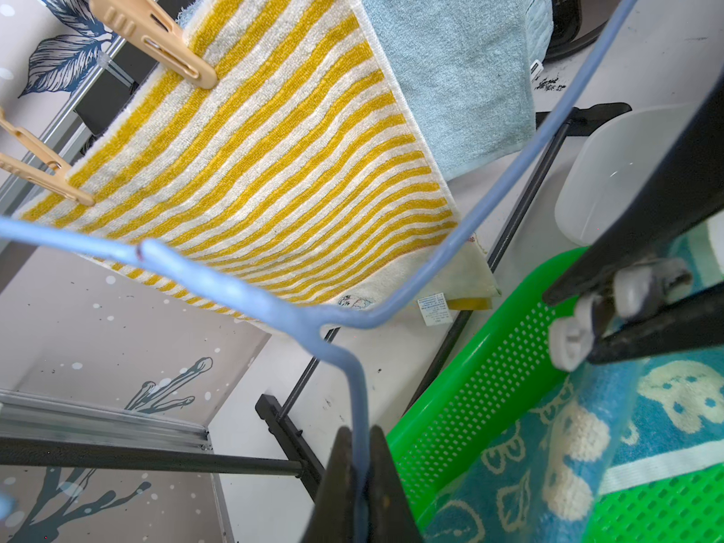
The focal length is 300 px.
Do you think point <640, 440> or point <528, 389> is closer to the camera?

point <640, 440>

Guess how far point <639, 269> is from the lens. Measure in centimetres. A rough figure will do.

8cm.

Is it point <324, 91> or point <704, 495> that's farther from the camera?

The farther one is point <704, 495>.

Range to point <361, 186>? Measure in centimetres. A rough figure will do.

26cm.

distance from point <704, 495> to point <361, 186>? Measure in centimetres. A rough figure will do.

That's roughly 34cm.

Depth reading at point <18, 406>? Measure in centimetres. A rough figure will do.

About 45cm from the camera.

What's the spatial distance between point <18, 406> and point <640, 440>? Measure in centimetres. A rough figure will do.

Just about 77cm.

